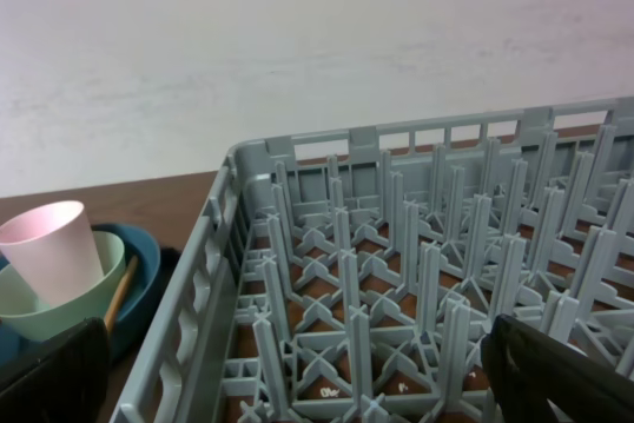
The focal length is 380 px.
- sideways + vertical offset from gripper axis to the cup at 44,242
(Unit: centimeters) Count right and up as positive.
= -20.5, -8.2
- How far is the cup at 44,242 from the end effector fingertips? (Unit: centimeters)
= 29.8
